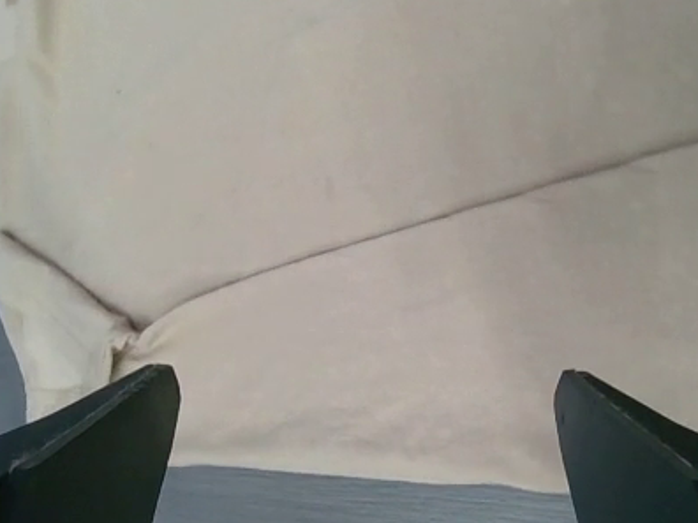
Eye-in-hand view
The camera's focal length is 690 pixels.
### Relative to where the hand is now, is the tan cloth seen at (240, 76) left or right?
Left.

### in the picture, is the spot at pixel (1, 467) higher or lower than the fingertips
The spot at pixel (1, 467) is lower in the picture.

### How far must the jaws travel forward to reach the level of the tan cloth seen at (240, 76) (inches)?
The tan cloth seen at (240, 76) is 8.5 inches ahead.

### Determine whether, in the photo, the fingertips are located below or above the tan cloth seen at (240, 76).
In the photo, the fingertips are below the tan cloth seen at (240, 76).

